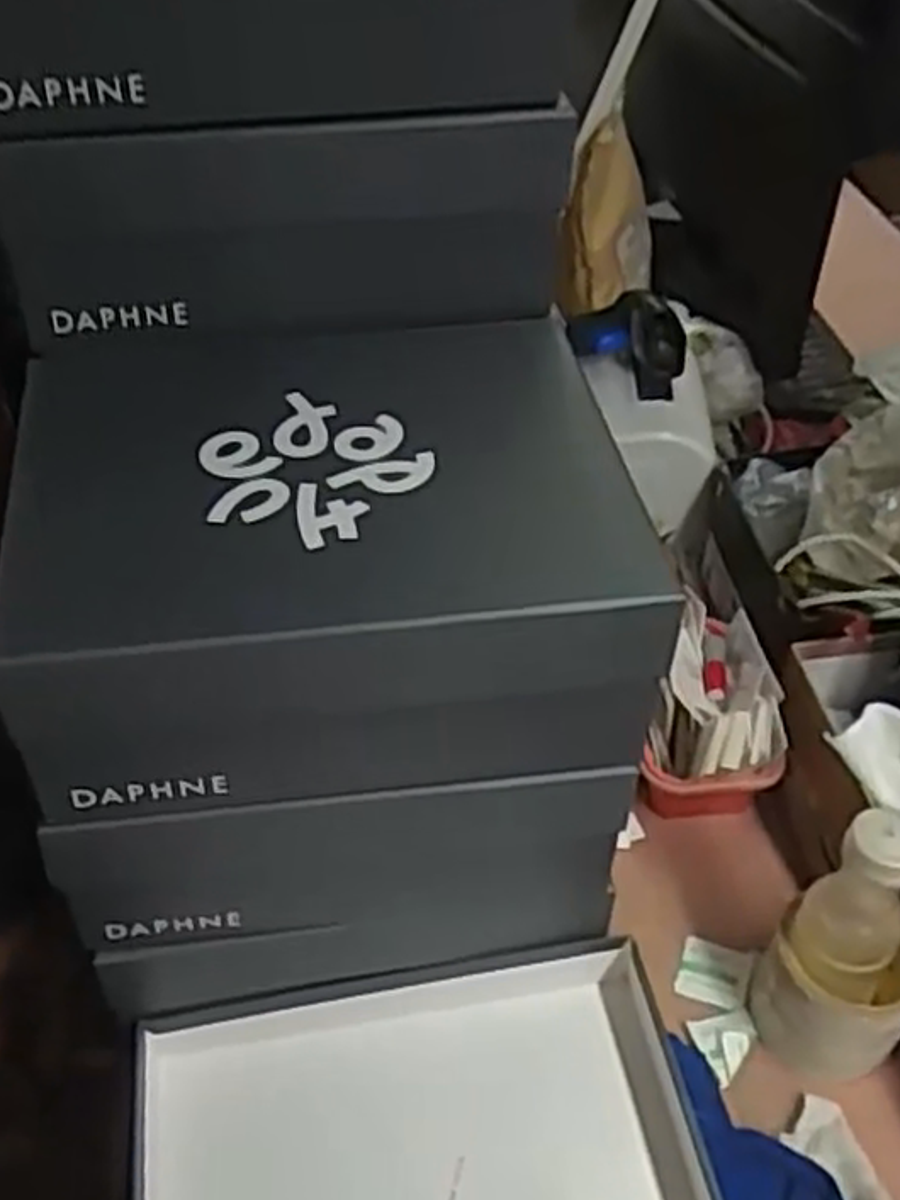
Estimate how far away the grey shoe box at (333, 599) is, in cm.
60.6
